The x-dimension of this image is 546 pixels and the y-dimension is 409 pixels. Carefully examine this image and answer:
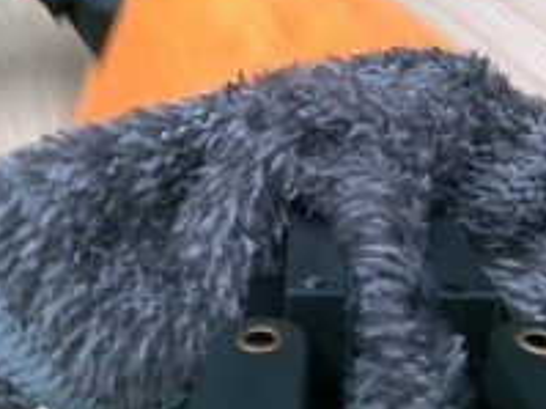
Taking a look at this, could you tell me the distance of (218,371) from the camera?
64 millimetres

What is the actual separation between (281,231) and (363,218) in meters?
0.013

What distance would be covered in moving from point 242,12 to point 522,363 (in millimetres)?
100

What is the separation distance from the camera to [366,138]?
3.65 inches

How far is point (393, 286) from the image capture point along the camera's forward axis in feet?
0.255

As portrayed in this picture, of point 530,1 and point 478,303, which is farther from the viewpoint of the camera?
point 530,1

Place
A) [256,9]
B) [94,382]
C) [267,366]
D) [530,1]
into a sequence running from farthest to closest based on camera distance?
[530,1]
[256,9]
[94,382]
[267,366]

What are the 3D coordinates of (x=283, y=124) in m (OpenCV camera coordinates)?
(0.002, -0.012, 0.093)

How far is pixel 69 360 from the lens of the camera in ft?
0.278

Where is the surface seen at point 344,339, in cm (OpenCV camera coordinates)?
(0.9, 1.7, 7.4)

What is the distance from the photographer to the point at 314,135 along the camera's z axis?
9.3 centimetres

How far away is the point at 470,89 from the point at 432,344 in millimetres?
49

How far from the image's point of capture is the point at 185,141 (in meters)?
0.093

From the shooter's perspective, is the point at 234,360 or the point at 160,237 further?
the point at 160,237

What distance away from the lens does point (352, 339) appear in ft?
0.246

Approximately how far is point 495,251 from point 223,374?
2.15 inches

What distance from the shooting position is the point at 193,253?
89 mm

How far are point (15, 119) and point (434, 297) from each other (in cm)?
27.3

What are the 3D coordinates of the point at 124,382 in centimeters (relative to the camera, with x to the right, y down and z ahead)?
(-2.1, 2.5, 8.5)

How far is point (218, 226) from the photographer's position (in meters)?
0.089

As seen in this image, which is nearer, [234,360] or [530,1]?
[234,360]

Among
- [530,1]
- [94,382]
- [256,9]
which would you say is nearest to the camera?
[94,382]
